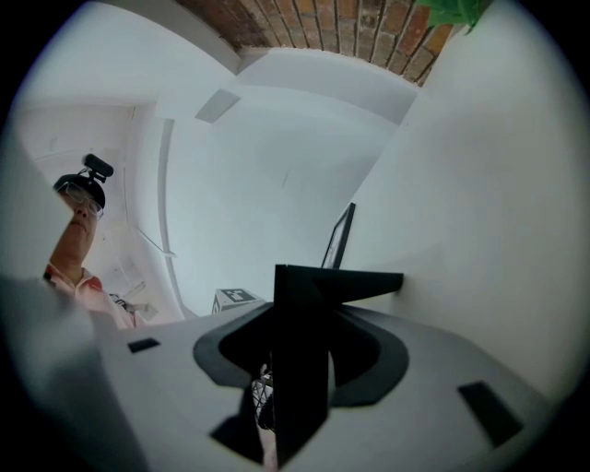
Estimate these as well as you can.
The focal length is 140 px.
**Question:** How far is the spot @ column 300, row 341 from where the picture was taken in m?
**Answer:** 0.086 m.

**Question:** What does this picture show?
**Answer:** It is a fisheye view looking up past a black and grey gripper at a white ceiling, with a person wearing glasses off to the left.

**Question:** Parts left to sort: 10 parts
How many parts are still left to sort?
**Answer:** 10 parts

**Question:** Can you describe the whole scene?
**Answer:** A wide, round view looks up into a room with white walls and a white ceiling, with some brickwork and a bit of green leaf at the top. Black and grey gripper parts fill the lower part of the view. On the left is a person in glasses with a dark device on their head.

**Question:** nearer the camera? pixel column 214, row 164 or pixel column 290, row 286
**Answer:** Pixel column 290, row 286.

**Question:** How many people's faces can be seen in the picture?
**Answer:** One face can be seen.

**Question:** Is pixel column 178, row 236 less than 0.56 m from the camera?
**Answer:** No.

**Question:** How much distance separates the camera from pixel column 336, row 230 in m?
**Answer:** 0.454 m.

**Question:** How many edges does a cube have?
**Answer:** A cube has 12 edges.

